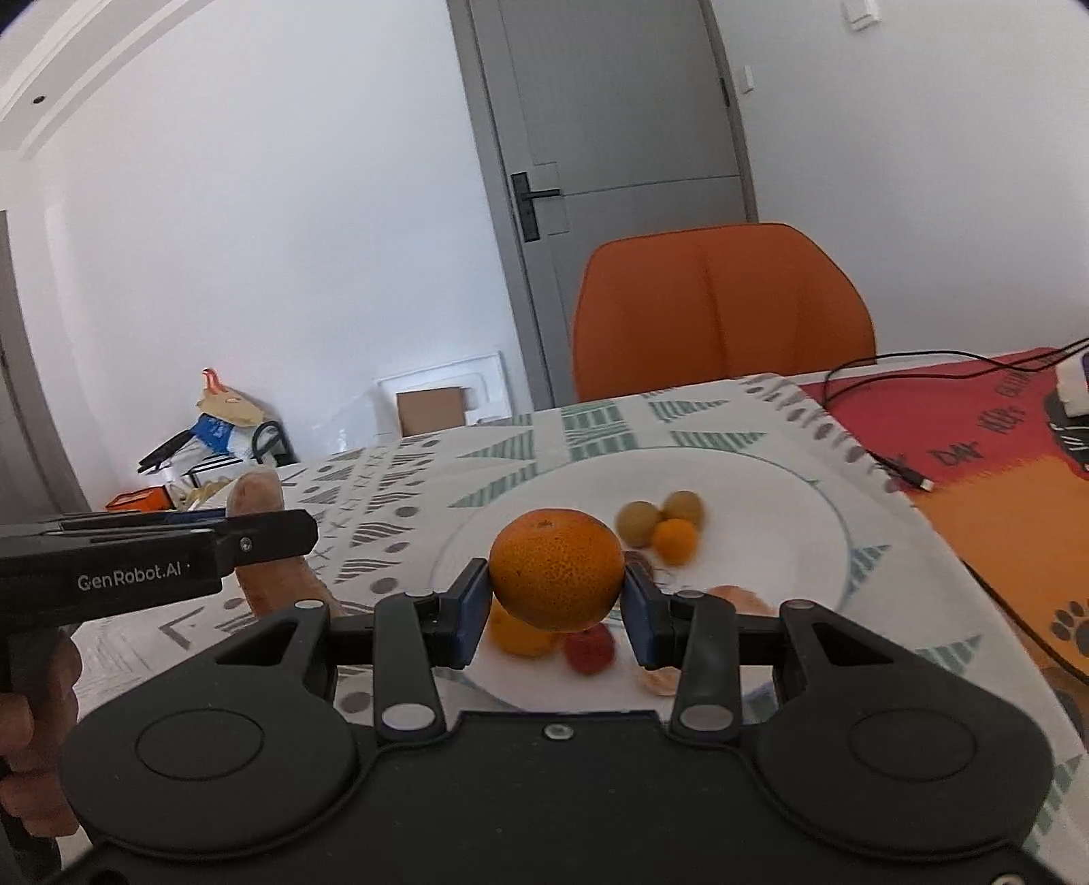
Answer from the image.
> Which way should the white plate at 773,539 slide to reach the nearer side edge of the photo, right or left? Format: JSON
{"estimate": "right"}
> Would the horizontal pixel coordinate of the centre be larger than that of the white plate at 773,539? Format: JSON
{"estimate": "no"}
